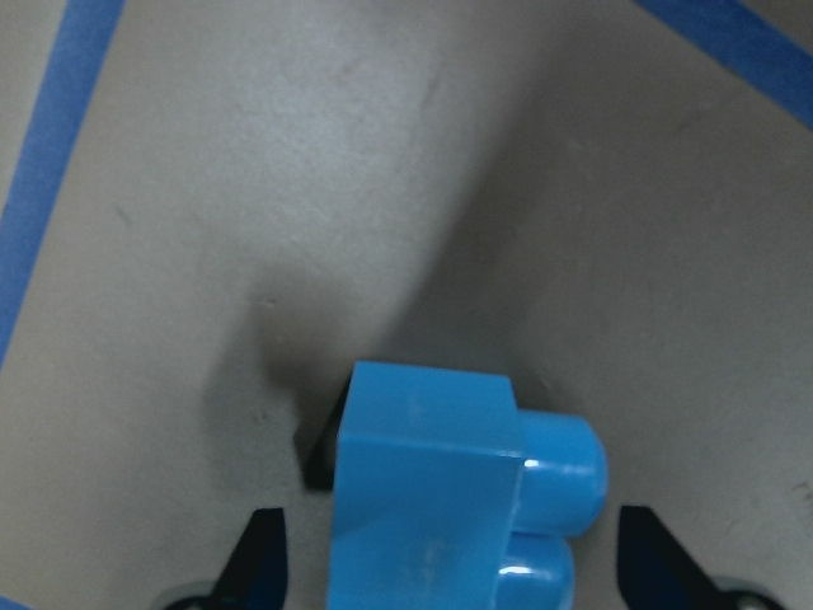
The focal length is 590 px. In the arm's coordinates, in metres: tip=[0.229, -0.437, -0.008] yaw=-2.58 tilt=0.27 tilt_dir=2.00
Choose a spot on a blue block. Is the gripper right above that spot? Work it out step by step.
Blue block: at (459, 482)
Going straight down, the gripper lands at: (455, 513)
Offset right in the picture: about 0.000 m
Offset up in the picture: about 0.036 m
Picture right, in the arm's axes = (cos(yaw), sin(yaw)) = (cos(-2.58), sin(-2.58)) = (-0.846, -0.533)
Picture up, in the arm's axes = (-sin(yaw), cos(yaw)) = (0.533, -0.846)
Move = offset right * picture right + offset up * picture up = 0.000 * (-0.846, -0.533) + 0.036 * (0.533, -0.846) = (0.019, -0.030) m
New position = tip + move = (0.229, -0.437) + (0.019, -0.030) = (0.248, -0.467) m
Distance to move = sqrt(0.019^2 + (-0.030)^2) = 0.036 m
Lined up (within 0.02 m)? 0.036 >= 0.02, so no
